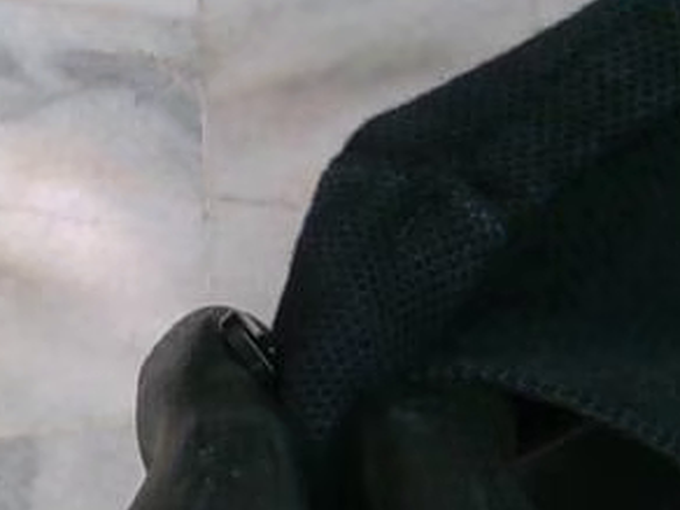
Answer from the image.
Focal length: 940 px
Query: Figure out whether the spot at pixel (632, 280) or the spot at pixel (364, 390) is nearer the camera.
Result: spot at pixel (364, 390)
Query: For this image, determine the depth of the spot at pixel (464, 466). [centimeters] Leave out the unit.
Result: 7.0
Query: Estimate the camera's range to the spot at pixel (567, 334). [centimeters] Leave out the unit.
Result: 9.6
Query: Distance of the spot at pixel (625, 380) from the lens? [centimeters] Leave out the unit.
Result: 9.8
Query: how far away is the spot at pixel (404, 411) from the camera in this shot
[centimeters] Leave out the unit.
Result: 7.7
